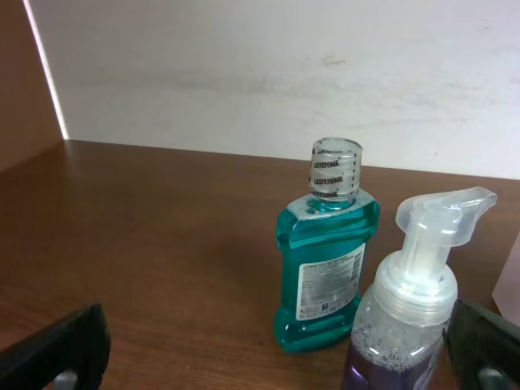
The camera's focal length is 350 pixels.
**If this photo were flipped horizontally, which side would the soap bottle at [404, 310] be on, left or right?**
Left

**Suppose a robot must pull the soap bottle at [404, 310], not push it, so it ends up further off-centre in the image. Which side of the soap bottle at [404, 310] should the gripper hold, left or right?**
Right

